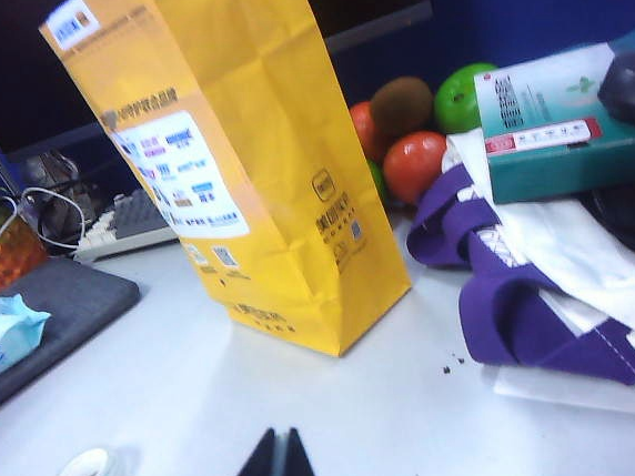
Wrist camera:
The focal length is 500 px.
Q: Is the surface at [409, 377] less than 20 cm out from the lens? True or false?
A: false
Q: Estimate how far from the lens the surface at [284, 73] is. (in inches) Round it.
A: 13
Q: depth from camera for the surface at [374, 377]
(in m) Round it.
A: 0.34
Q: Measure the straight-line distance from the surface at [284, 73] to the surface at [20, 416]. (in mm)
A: 397
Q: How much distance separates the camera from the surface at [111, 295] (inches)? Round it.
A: 23
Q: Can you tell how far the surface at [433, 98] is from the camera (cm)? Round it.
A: 52
